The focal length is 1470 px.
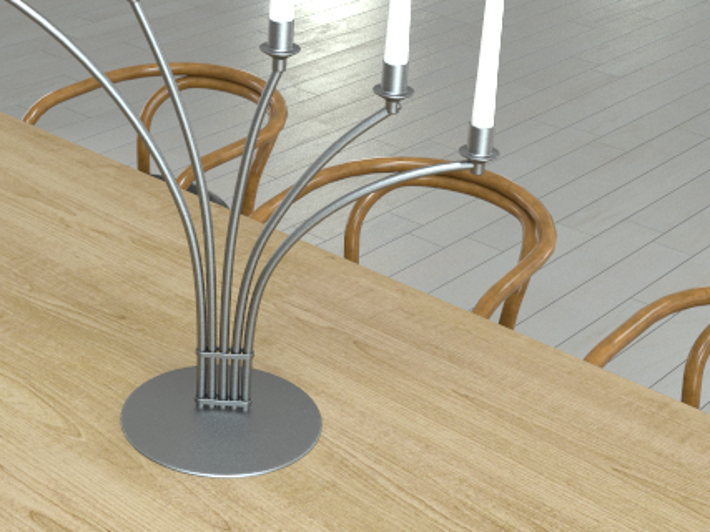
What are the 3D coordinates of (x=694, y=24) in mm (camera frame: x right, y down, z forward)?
(1448, -1041, 6413)

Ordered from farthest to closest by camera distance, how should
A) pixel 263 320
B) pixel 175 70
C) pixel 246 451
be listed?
pixel 175 70, pixel 263 320, pixel 246 451

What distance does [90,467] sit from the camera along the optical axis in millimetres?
1839

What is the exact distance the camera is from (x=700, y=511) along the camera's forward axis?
6.13ft

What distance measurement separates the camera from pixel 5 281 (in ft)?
7.38

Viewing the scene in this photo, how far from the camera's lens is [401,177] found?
5.91 feet

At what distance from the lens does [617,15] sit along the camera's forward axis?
646 cm

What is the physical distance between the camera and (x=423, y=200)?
4.58m

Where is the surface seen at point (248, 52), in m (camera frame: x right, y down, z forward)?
(-0.42, -0.84, 5.73)

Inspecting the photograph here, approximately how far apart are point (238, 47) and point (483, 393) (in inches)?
154

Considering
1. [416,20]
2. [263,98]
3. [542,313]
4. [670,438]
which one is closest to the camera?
[263,98]

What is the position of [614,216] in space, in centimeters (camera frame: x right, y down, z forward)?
(78, -15, 456)

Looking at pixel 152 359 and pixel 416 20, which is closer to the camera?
pixel 152 359

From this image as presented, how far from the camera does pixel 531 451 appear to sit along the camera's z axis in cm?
195

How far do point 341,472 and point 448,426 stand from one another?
7.2 inches

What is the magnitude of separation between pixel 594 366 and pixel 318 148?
2.82 metres

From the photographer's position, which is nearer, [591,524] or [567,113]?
[591,524]

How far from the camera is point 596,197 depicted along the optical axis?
4690 millimetres

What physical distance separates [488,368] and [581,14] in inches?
180

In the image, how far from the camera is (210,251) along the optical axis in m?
1.84

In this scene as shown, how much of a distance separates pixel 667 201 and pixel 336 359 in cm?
278

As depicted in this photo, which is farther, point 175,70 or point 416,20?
point 416,20

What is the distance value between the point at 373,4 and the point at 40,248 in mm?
4247
